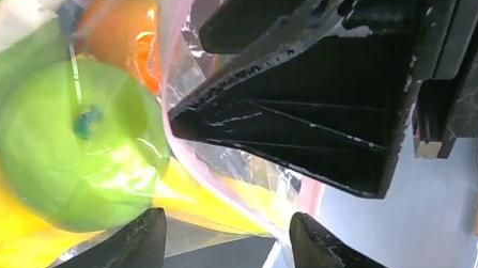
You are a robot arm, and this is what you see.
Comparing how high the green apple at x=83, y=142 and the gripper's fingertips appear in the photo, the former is higher.
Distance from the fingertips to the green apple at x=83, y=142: 6.8 centimetres.
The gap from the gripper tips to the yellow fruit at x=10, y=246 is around 12.5 centimetres.
